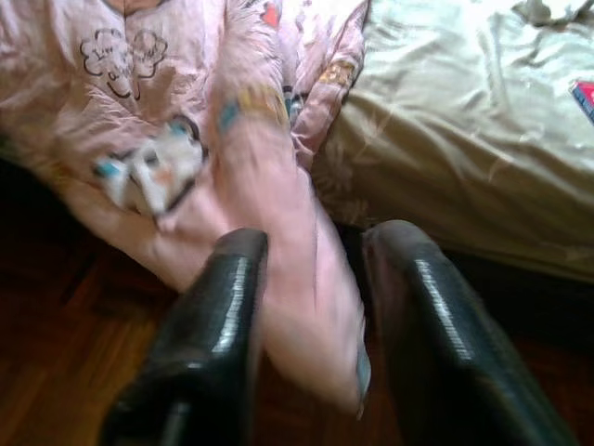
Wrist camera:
If you stretched a string from the point at (563, 28) straight to the point at (476, 96), how long would it be (cm)? No need to be exact. 42
Work out how far the point at (322, 44) is from the camera's viewpoint. Use cm. No need to be exact. 68
Next: depth of the point at (563, 28) minus depth of the point at (460, 80). Use cm. No need to be exact. 18
The point at (385, 78) is how far from the point at (428, 269) (cm)? No need to be exact. 64
checking depth order, the point at (428, 269) or the point at (385, 78) nearer the camera? point at (428, 269)
Camera-to-point at (82, 80) range (cm)? No need to be exact. 54
How far does the point at (476, 96) lie from the point of view of this shot (cm)? No need to be exact. 65
